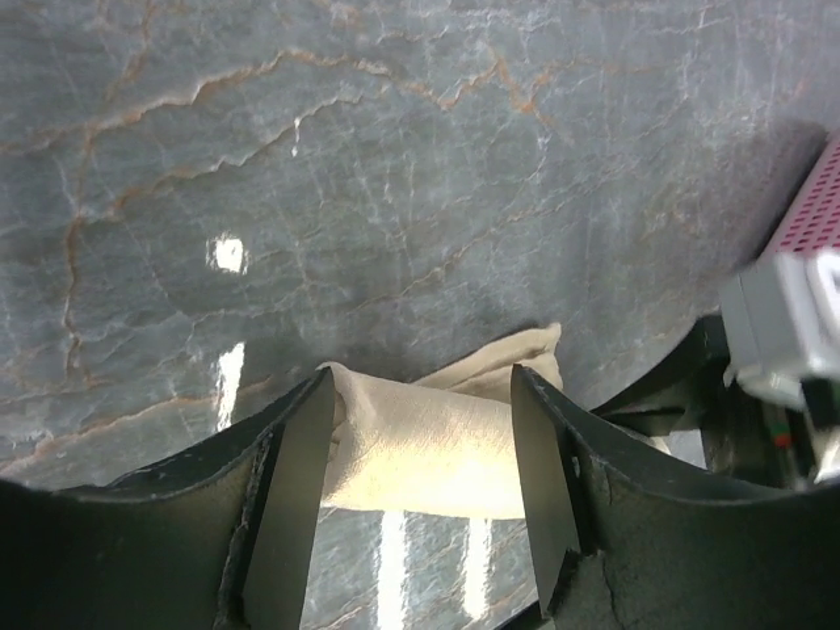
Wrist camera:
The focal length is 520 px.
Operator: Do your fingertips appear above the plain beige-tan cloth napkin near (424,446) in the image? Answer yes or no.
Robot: yes
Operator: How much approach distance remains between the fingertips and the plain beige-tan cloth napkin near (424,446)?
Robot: 0.6 centimetres
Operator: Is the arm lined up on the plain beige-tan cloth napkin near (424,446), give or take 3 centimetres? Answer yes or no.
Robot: no
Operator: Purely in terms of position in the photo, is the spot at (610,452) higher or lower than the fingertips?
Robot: lower
